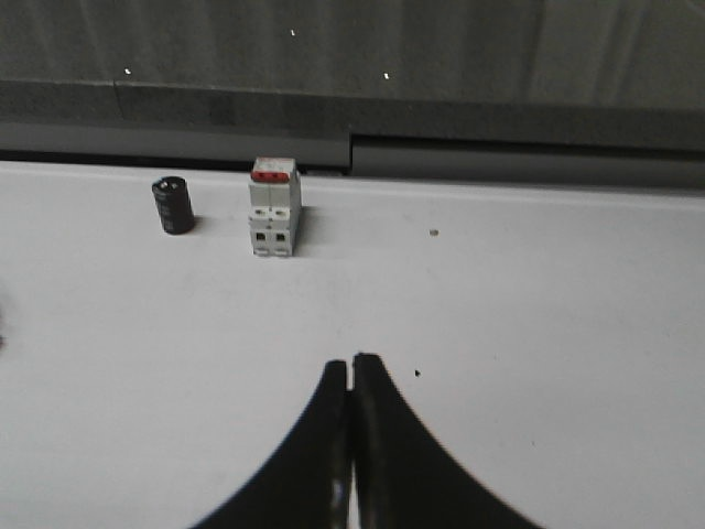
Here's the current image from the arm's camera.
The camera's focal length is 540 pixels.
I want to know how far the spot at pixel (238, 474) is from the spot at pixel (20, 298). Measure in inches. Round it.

About 10 in

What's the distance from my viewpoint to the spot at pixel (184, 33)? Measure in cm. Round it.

About 63 cm

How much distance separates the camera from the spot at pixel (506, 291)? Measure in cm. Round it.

About 46 cm

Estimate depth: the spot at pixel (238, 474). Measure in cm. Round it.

About 33 cm

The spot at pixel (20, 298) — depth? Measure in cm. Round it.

About 44 cm

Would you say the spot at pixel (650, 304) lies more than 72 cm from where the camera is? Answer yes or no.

No

